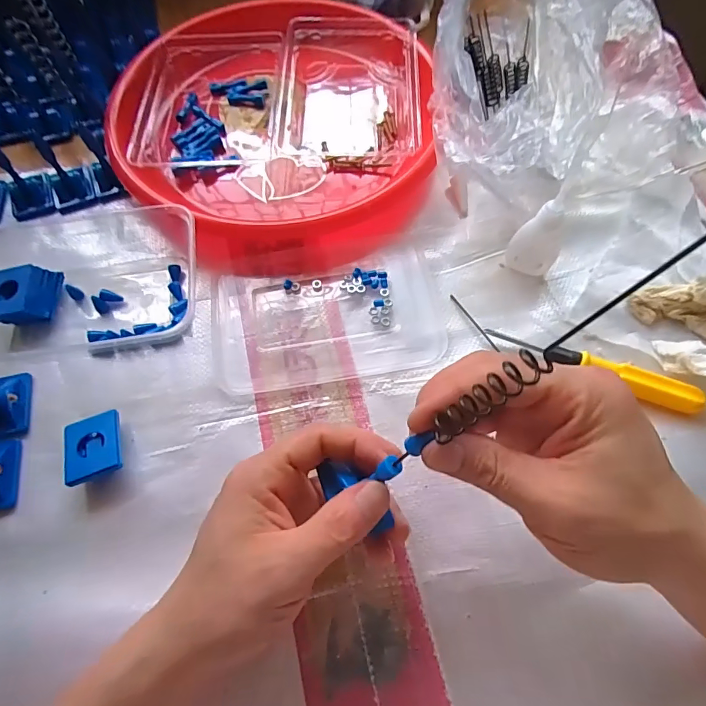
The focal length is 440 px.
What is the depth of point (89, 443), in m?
0.286
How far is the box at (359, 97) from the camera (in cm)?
41.5
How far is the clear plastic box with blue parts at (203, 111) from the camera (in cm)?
41.3
